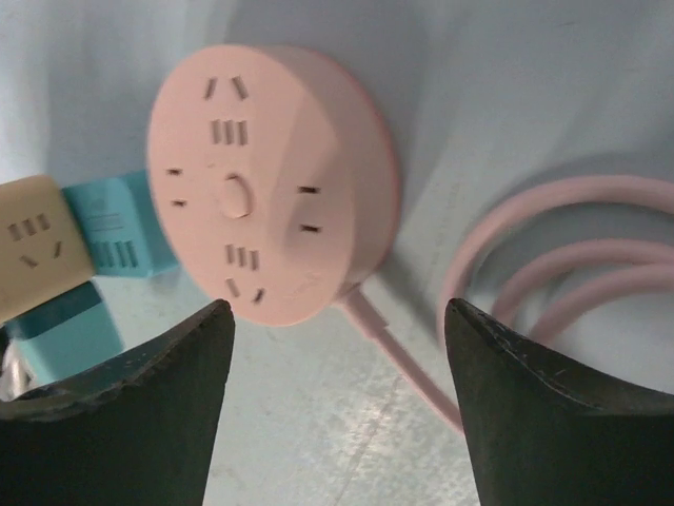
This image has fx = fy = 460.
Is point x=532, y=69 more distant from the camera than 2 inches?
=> yep
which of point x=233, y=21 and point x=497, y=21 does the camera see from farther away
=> point x=233, y=21
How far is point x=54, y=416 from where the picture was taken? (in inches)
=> ~2.4 inches
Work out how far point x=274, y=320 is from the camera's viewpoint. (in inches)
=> ~6.7 inches
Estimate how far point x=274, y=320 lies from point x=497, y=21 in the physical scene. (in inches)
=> ~4.8 inches
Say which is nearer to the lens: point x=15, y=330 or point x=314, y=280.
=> point x=314, y=280
